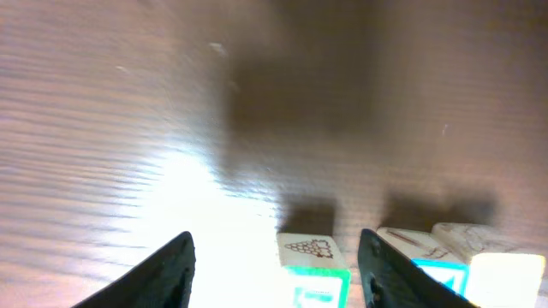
Camera-to-point [514, 222] range?
[A] 14.9 centimeters
[B] 7.4 centimeters
Answer: [A]
Quick one: depth of point [35, 97]?
[A] 12.7 centimeters
[B] 7.3 centimeters
[C] 22.2 centimeters
[D] 4.1 centimeters
Answer: [A]
Tell me the distance from the viewpoint to point [397, 151].
[A] 20.4 centimeters
[B] 29.9 centimeters
[C] 13.9 centimeters
Answer: [C]
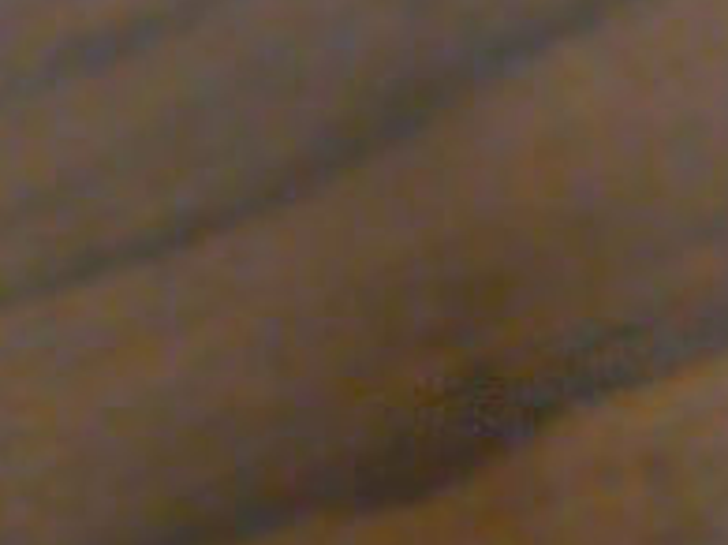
Camera-to-point [614, 274] range?
[A] 39.0 centimeters
[B] 4.8 centimeters
[C] 19.4 centimeters
[D] 9.6 centimeters
Answer: [D]
Quick one: depth of point [427, 218]?
[A] 16.8 centimeters
[B] 9.8 centimeters
Answer: [B]
Tell me the distance from the viewpoint to point [382, 166].
[A] 46.0 centimeters
[B] 21.2 centimeters
[C] 99.6 centimeters
[D] 9.8 centimeters
Answer: [D]
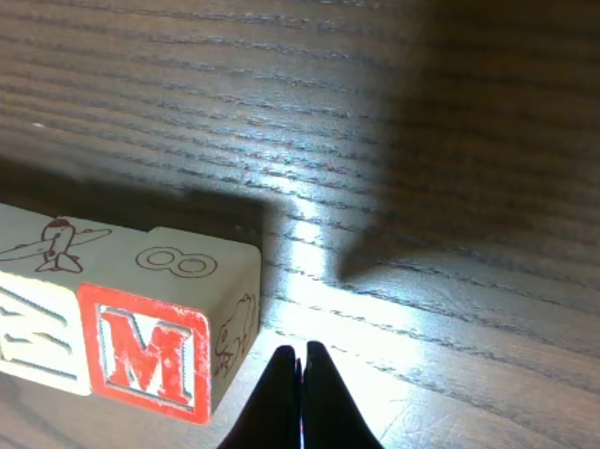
Camera-to-point [329, 223] range?
[A] 16.7 centimeters
[B] 10.6 centimeters
[C] 6.8 centimeters
Answer: [B]
Quick one: depth of point [30, 442]?
[A] 29.3 centimeters
[B] 17.4 centimeters
Answer: [B]
Tell me the distance from the viewpoint to point [186, 446].
[A] 21.3 centimeters
[B] 30.1 centimeters
[C] 15.0 centimeters
Answer: [C]
